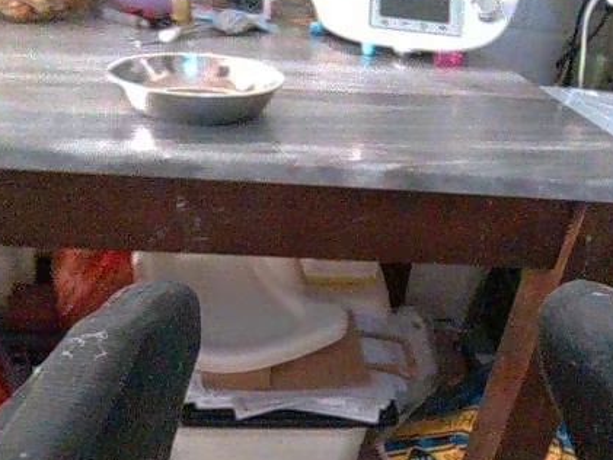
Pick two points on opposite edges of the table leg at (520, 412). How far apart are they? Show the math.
Real size ≈ 7.8 cm
Edge pixels: (484, 396), (554, 427)
Apparent size = √((554 - 484)² + (427 - 396)²) = 77 px
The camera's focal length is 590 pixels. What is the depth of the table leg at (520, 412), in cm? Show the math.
Distance from the camera = focal length × real size / apparent size = 590 × 7.8 / 77 = 59.8 cm
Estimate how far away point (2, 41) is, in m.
0.624
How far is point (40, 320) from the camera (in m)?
0.991
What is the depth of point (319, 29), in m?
0.839
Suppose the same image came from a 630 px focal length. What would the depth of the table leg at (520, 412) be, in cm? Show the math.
Distance from the camera = focal length × real size / apparent size = 630 × 7.8 / 77 = 63.8 cm
